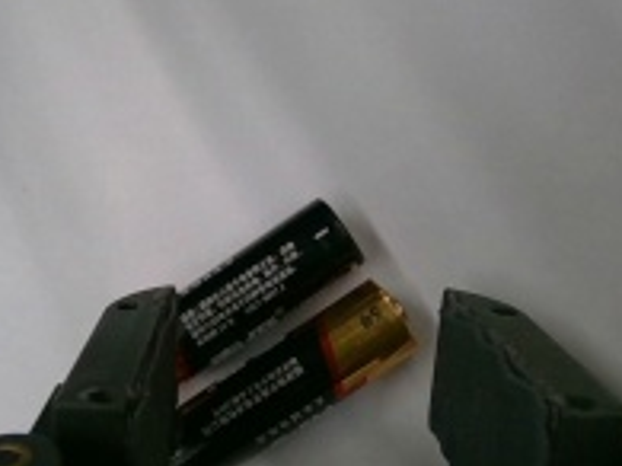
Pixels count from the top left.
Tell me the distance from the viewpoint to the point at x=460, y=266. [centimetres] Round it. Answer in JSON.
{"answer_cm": 12}
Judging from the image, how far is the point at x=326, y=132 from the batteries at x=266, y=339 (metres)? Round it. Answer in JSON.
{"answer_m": 0.04}
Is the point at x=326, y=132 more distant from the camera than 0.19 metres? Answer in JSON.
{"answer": false}
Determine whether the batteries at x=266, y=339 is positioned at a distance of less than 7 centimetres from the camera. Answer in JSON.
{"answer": false}
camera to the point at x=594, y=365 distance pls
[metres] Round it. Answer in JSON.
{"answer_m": 0.11}
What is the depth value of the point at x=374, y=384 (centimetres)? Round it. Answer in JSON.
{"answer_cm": 12}
